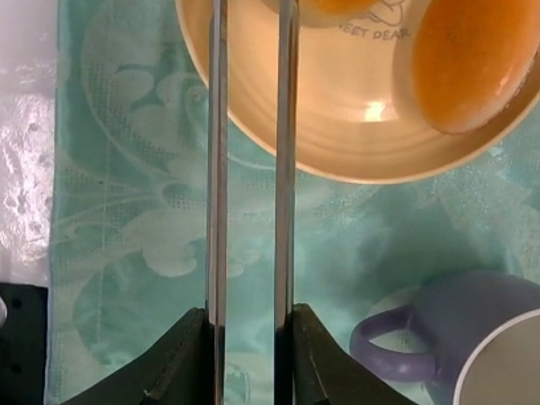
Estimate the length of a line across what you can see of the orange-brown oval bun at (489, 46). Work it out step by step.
True size: about 5.7 cm
Endpoints: (423, 16), (530, 65)
Size in pixels = sqrt((530 - 423)^2 + (65 - 16)^2) = 118 px
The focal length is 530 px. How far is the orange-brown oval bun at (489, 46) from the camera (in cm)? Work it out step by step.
Distance from the camera = focal length * true size / size in pixels = 530 * 5.7 / 118 = 25.6 cm
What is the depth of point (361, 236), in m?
0.299
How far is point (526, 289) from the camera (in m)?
0.240
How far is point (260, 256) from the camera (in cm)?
29.8
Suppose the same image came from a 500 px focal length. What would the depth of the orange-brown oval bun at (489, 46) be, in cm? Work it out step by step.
Distance from the camera = focal length * true size / size in pixels = 500 * 5.7 / 118 = 24.2 cm
